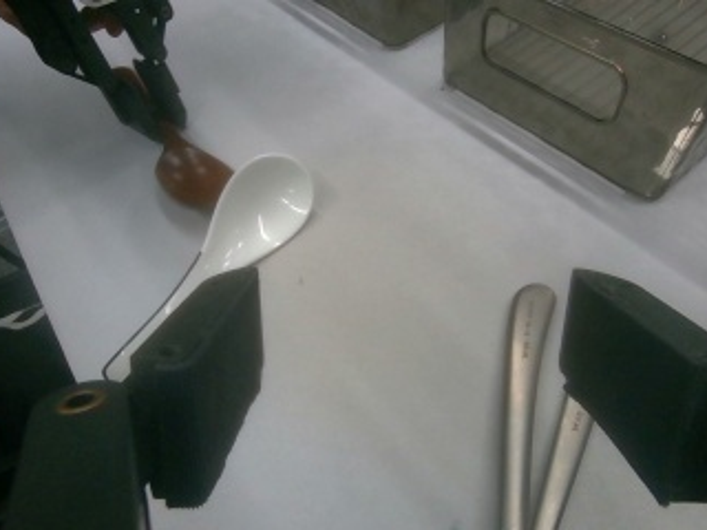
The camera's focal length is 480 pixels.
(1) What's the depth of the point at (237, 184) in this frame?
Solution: 25.7 centimetres
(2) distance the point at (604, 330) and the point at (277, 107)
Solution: 27.4 centimetres
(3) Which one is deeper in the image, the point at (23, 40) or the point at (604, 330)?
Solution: the point at (23, 40)
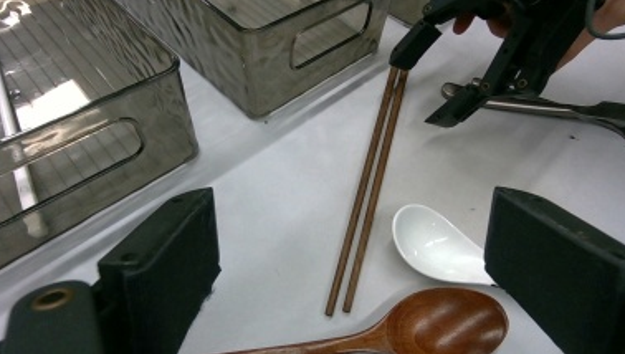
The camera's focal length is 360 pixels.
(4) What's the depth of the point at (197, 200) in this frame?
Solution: 8.9 centimetres
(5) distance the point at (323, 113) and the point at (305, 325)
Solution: 15.9 centimetres
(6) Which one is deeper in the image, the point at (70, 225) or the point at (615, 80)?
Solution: the point at (615, 80)
